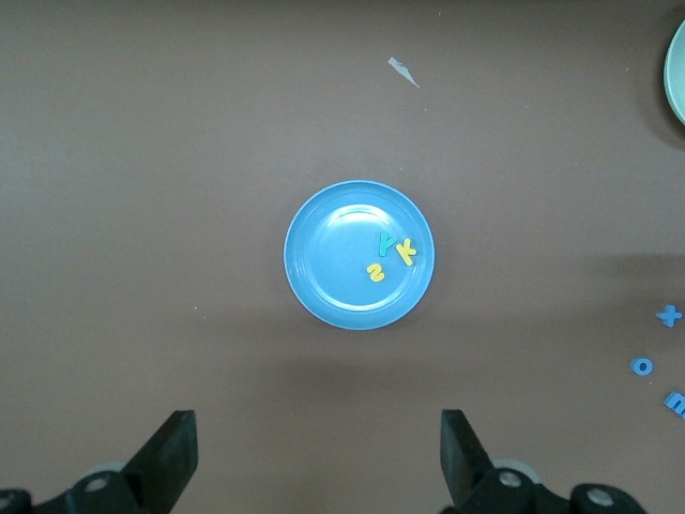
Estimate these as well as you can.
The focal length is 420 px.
hand-cam up/down offset from the gripper's centerline to the blue plate at (322,229) = up 3 in
the blue plate at (322,229) distance from lens = 22 in
